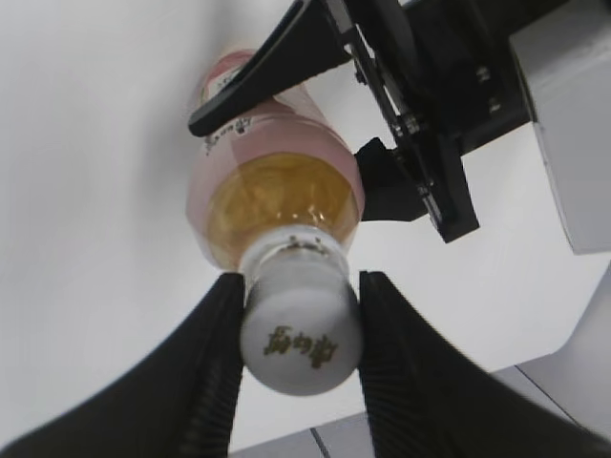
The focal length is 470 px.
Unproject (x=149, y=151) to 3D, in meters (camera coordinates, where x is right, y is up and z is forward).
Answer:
(-0.102, 0.039, 0.302)

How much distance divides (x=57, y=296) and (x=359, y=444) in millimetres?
376

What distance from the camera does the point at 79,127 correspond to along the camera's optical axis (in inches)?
10.95

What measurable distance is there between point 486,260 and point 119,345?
382mm

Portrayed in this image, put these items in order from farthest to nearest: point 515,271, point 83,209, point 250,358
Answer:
point 515,271 → point 83,209 → point 250,358

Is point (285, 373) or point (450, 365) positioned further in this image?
point (285, 373)

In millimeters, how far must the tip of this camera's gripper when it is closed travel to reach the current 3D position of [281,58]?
89

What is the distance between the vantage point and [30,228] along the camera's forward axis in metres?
0.29

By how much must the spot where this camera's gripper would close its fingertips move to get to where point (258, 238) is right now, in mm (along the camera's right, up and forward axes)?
(-13, 18, 10)

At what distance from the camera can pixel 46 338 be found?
0.32 m

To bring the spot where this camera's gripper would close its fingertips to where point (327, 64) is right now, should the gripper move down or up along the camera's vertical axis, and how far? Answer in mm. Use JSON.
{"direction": "up", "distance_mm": 77}

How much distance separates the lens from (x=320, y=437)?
0.50 meters

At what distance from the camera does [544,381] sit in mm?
678

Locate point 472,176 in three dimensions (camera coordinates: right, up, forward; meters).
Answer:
(0.161, 0.035, 0.460)

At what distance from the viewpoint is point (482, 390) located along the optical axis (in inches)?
2.78

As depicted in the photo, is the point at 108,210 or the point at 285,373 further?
the point at 108,210

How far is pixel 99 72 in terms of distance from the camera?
0.27 meters

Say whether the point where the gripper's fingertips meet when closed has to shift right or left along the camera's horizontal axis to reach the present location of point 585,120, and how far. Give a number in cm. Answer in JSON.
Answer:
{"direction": "right", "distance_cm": 7.8}

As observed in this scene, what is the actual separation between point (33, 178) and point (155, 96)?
85 mm

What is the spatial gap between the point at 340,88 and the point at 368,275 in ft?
0.86

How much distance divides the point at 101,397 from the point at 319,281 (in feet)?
0.17

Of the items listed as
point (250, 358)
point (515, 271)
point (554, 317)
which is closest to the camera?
point (250, 358)

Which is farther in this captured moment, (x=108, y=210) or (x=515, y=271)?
(x=515, y=271)

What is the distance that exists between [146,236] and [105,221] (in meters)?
0.03

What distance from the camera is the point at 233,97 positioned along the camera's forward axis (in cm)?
16.9

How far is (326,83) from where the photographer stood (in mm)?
345

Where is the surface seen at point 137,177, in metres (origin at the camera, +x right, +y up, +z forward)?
(-0.110, 0.022, 0.305)
